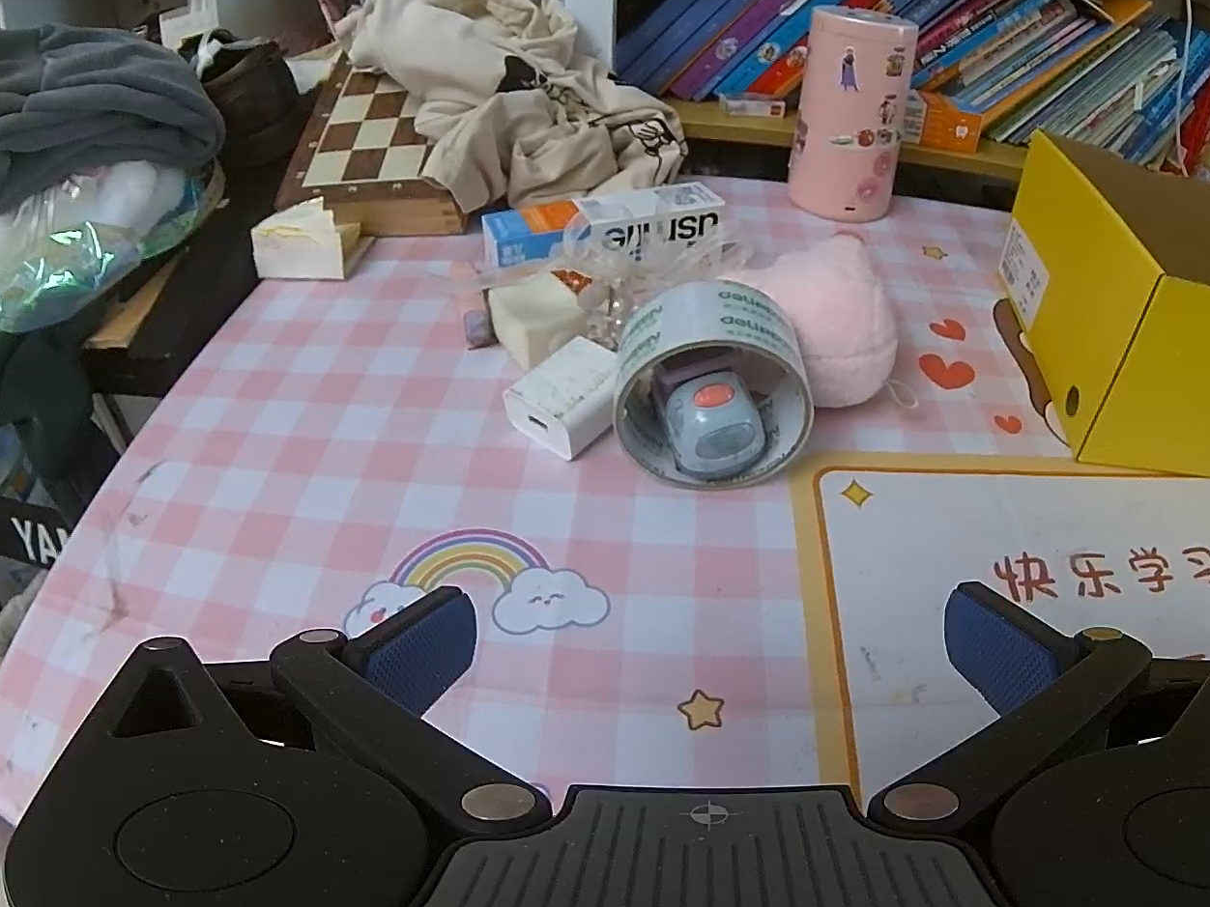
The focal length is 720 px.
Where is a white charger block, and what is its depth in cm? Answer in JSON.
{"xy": [563, 394], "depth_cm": 32.5}
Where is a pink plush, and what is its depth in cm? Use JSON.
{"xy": [841, 321], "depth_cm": 32.7}
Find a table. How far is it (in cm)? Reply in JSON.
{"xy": [323, 446], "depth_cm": 32.4}
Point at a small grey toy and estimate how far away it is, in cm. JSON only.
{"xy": [705, 415], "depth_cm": 29.6}
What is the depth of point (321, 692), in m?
0.075
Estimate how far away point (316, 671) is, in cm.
8.0
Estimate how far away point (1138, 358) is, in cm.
30.8
